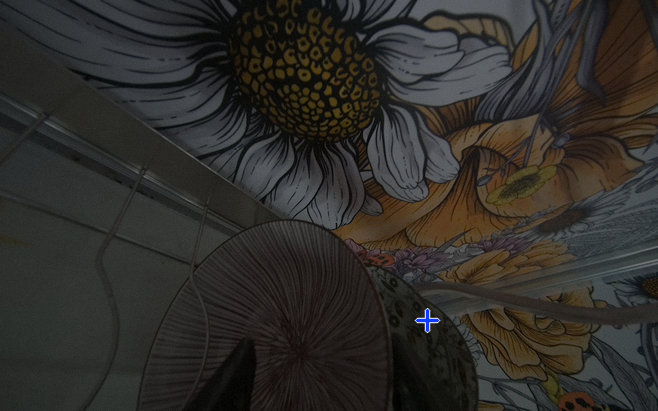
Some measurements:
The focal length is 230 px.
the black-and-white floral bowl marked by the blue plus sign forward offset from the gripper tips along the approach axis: 37 mm
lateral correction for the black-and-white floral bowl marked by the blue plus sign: right
